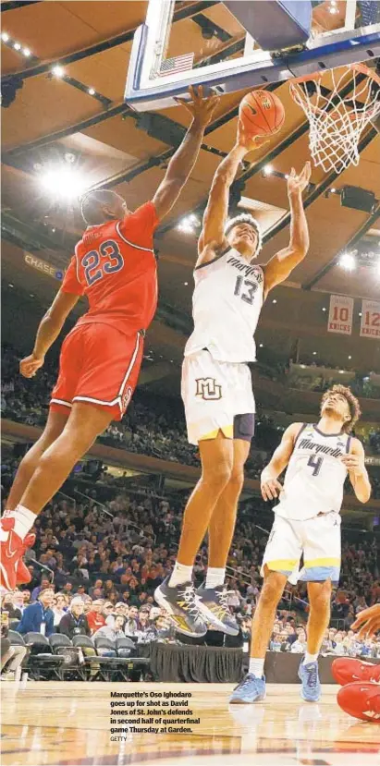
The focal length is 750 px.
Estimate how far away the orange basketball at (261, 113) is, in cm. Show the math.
Endpoints: (261, 89), (261, 137)
Actual size ≈ 26.0 cm
Size in pixels = 137 - 89 = 48 px
Distance = focal length × actual size / size in pixels = 750 × 26.0 / 48 = 406.2 cm
